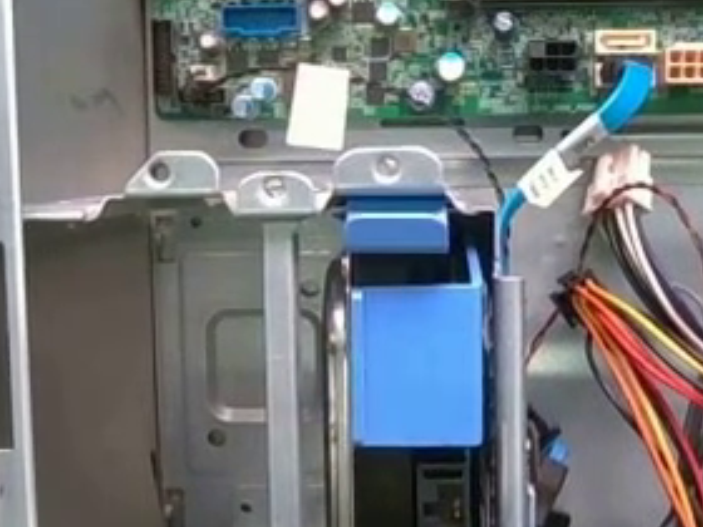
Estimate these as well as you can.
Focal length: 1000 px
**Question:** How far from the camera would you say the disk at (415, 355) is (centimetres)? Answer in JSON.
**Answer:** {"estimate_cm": 16.1}

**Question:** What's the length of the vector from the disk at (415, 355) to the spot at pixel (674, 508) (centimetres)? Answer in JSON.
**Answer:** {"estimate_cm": 12.1}

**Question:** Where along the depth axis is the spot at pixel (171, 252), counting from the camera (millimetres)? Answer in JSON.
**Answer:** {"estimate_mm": 320}

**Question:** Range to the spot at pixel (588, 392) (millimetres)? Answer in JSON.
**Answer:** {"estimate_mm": 314}

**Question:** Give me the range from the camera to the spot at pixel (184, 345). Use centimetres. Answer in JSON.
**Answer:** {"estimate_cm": 32.3}

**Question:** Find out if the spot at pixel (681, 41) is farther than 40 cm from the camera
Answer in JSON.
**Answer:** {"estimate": false}

